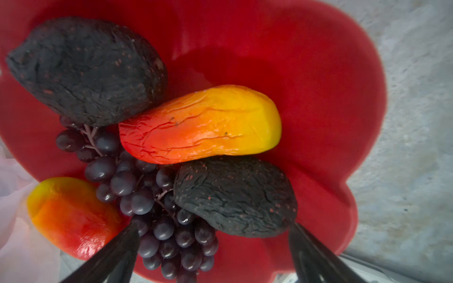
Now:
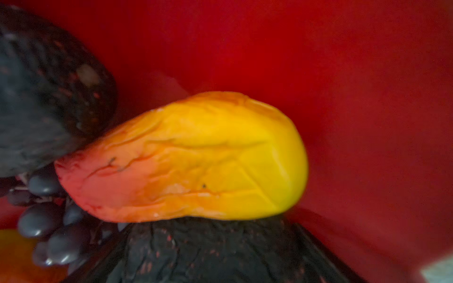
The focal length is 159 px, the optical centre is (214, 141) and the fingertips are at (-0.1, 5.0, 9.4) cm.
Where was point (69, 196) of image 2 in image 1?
[122, 154]
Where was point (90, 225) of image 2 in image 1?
[135, 175]
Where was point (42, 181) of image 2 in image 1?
[105, 141]
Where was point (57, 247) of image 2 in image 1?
[118, 183]
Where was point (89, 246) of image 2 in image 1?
[136, 188]
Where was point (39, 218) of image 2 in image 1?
[103, 165]
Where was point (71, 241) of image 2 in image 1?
[125, 181]
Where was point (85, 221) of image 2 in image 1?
[132, 171]
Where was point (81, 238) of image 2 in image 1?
[131, 180]
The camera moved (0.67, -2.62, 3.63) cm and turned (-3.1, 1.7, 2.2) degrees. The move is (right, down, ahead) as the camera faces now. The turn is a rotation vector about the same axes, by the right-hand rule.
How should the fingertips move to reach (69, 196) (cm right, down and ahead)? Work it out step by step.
Match in image 1: (122, 154)
Lens distortion: small
Corrected for the turn = (122, 154) rotated by (3.1, -1.7, -2.2) degrees = (116, 149)
Parallax in x = 116 - 69 = 47 px
Pixels from centre = 116 - 214 = -98 px
Depth = (focal length · move right - pixels from centre · move ahead) / parallax = (159 · 0.67 - (-98) · 3.63) / 47 = (106.53 - (-355.74)) / 47 = 462.27 / 47 = 9.8 cm
Right of the camera ≈ -9.0 cm
Down from the camera ≈ 3.2 cm
Offset = (right, down, depth) - fingertips = (-9.0, 3.2, 9.8) - (-0.1, 5.0, 9.4) = (-8.9, -1.8, 0.4) cm
Between the fingers? no
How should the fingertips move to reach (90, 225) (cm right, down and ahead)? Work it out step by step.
Match in image 1: (135, 175)
Lens distortion: small
Corrected for the turn = (135, 175) rotated by (3.1, -1.7, -2.2) degrees = (131, 170)
Parallax in y = 170 - 225 = -55 px
Pixels from centre = 170 - 141 = 29 px
Depth = (focal length · move down - pixels from centre · move ahead) / parallax = (159 · (-2.62) - 29 · 3.63) / (-55) = (-416.58 - 105.27) / (-55) = -521.85 / (-55) = 9.5 cm
Right of the camera ≈ -7.4 cm
Down from the camera ≈ 4.7 cm
Offset = (right, down, depth) - fingertips = (-7.4, 4.7, 9.5) - (-0.1, 5.0, 9.4) = (-7.3, -0.3, 0.1) cm
Between the fingers? no
